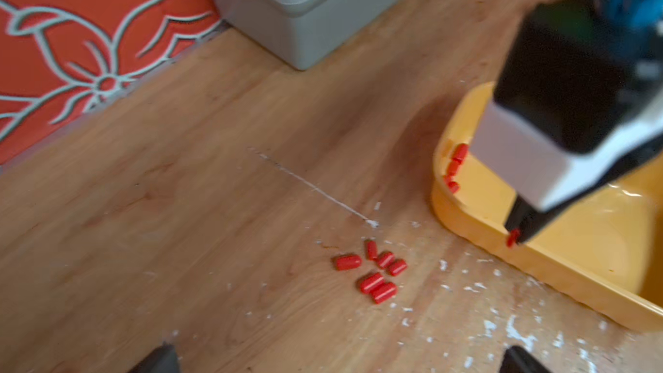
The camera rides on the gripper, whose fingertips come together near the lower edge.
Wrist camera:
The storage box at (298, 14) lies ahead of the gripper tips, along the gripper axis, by 13.4 in.
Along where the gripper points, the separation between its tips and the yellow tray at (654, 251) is 7.3 in.
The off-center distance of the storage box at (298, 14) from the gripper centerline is 1.6 in left.
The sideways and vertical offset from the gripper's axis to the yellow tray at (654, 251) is 12.1 in right and 4.5 in down.
